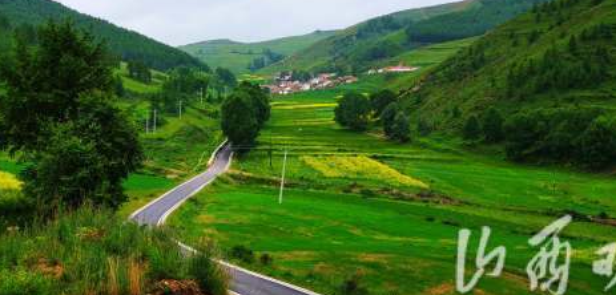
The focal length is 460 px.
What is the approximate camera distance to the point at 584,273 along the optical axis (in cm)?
3446

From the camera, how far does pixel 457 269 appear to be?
31.0 metres

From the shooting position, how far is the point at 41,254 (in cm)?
1058

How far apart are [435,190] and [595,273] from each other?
38379 mm

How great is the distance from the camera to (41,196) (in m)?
20.9

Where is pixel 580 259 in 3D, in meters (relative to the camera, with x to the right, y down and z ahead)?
(20.76, 8.54, 38.76)

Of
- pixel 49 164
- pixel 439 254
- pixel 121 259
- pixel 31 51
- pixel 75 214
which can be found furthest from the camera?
pixel 439 254

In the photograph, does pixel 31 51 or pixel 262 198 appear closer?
pixel 31 51

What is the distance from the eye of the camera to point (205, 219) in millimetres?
42318

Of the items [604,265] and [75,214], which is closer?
[75,214]

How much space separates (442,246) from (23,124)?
107 feet

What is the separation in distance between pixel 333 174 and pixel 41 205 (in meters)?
63.9

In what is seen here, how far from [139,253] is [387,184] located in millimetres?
66152

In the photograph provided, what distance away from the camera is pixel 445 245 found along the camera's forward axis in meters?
40.8

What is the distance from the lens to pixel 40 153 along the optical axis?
2329cm

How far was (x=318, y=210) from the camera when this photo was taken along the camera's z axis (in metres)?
52.5

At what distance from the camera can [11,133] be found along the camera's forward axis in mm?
26219

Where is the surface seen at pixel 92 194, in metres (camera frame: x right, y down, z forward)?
(-11.27, 2.47, 23.13)

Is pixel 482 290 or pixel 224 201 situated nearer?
pixel 482 290

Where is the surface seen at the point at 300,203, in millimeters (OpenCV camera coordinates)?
(-1189, 6605, 55153)

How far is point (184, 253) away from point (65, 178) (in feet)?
39.2

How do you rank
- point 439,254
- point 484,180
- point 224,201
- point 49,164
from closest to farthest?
point 49,164 < point 439,254 < point 224,201 < point 484,180

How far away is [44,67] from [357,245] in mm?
26335
